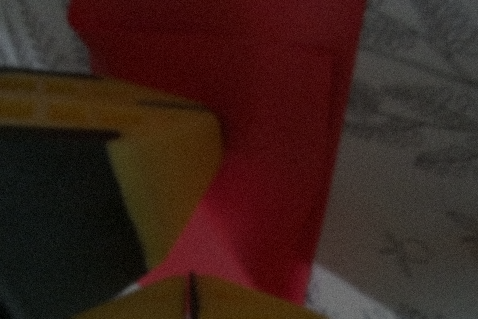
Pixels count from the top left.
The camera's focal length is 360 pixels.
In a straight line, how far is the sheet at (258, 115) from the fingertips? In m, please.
0.048
